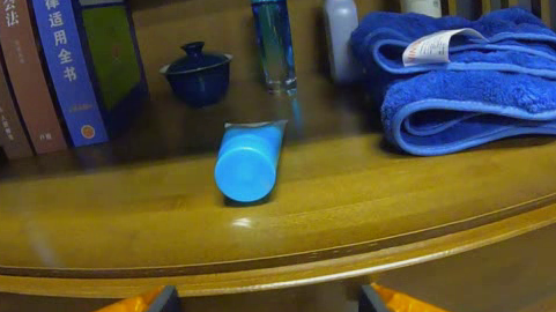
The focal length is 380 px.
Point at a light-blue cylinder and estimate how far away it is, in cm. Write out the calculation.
Location: (246, 161)
Endpoints: (218, 154), (277, 164)
Size in the image = √((277 - 218)² + (164 - 154)²) = 60 px
Physical size ≈ 2.9 cm
Distance = focal length × physical size / size in the image = 380 × 2.9 / 60 = 18.4 cm
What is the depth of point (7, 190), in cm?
23.8
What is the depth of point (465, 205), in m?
0.153
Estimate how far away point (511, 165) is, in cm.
17.2
